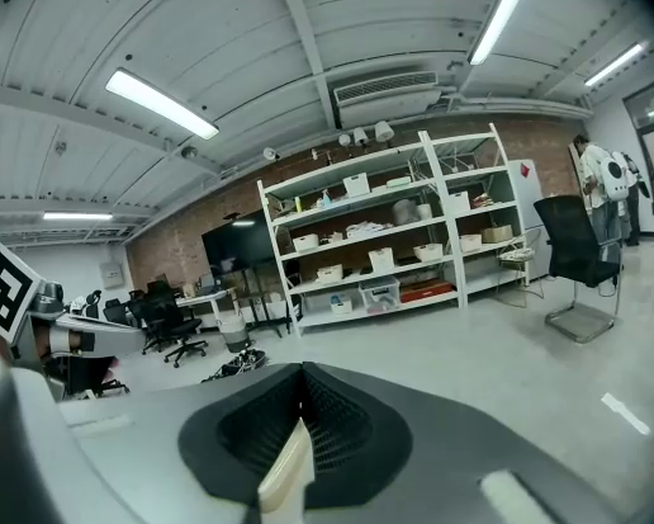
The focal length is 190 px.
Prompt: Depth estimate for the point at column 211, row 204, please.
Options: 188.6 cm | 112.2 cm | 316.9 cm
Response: 316.9 cm

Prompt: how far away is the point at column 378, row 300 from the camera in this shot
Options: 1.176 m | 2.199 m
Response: 2.199 m

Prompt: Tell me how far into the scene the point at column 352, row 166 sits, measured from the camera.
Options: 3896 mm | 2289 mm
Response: 2289 mm

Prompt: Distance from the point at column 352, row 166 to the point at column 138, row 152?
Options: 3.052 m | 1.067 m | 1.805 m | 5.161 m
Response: 3.052 m

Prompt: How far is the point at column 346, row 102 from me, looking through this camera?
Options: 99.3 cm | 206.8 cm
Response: 206.8 cm

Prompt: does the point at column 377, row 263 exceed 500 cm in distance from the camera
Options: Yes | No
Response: No

